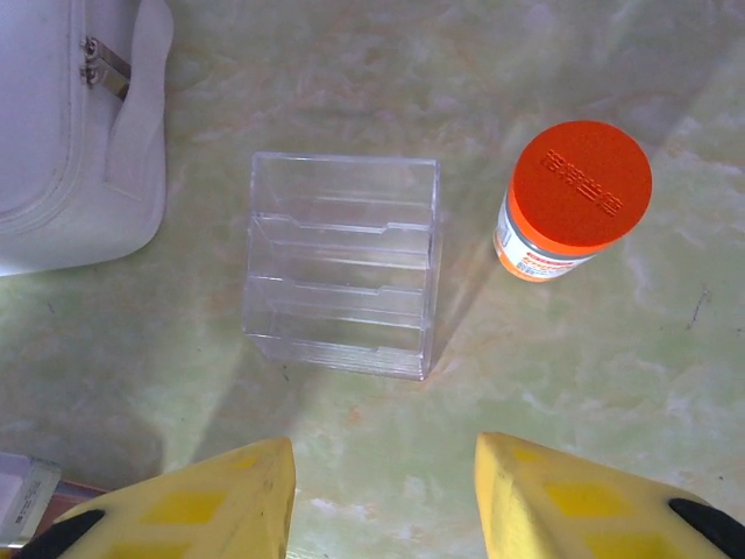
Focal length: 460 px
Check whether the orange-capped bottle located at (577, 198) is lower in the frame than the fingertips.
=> no
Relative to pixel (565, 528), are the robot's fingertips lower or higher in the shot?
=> higher
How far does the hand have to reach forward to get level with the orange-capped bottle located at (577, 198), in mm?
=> 102 mm
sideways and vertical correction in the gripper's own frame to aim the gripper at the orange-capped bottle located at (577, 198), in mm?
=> 76 mm right, 28 mm up
